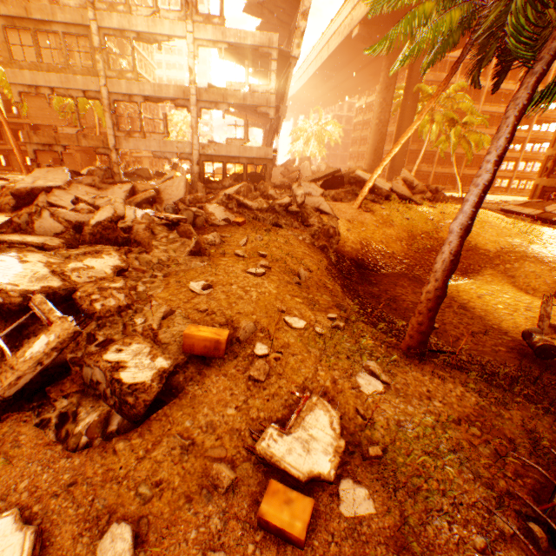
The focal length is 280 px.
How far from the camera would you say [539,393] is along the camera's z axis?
6.19 meters

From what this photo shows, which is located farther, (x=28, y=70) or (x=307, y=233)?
(x=28, y=70)

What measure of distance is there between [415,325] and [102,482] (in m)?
5.96

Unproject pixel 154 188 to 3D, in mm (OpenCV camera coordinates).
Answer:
(-7320, -5265, 16438)

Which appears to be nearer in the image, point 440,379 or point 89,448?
point 89,448

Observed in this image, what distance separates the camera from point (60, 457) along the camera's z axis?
11.2 feet

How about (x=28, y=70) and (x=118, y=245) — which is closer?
(x=118, y=245)

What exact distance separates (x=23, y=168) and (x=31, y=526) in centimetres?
2953

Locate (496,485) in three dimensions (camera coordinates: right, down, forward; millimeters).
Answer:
(2706, 2566, 3443)

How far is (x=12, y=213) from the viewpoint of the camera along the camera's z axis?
48.7 ft

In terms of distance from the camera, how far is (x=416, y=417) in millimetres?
3854

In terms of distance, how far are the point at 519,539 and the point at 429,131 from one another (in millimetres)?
35768

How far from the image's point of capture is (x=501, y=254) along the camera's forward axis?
16.0 meters

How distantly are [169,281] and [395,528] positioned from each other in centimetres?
639

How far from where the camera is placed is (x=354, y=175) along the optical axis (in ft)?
63.0

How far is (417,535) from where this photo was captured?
2.93m

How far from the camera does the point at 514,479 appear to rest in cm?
356

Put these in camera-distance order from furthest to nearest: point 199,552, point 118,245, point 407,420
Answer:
1. point 118,245
2. point 407,420
3. point 199,552

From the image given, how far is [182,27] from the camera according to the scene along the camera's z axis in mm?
15508

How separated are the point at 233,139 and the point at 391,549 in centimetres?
1974

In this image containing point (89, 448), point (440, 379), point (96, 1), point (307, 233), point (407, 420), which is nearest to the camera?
point (89, 448)

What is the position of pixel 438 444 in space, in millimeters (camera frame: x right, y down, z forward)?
(2189, 2272, 3797)

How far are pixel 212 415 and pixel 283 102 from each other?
19.4 meters
